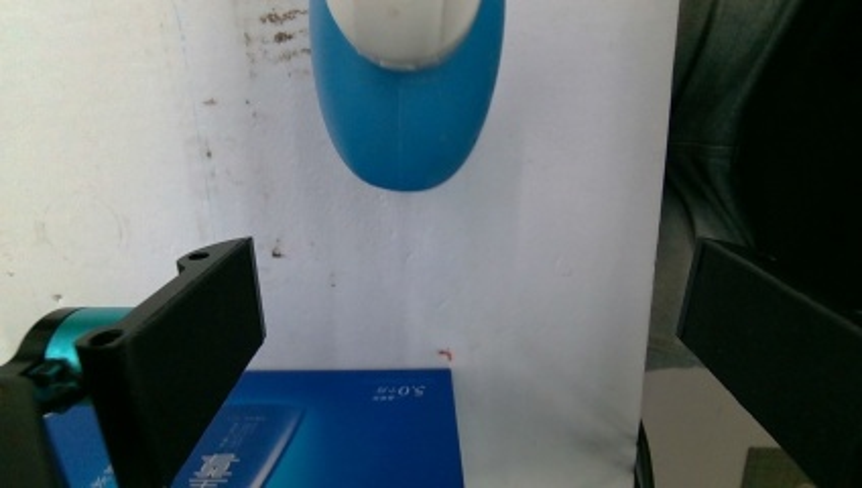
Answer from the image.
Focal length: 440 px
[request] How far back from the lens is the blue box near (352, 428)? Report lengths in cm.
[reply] Roughly 25.1 cm from the viewpoint.
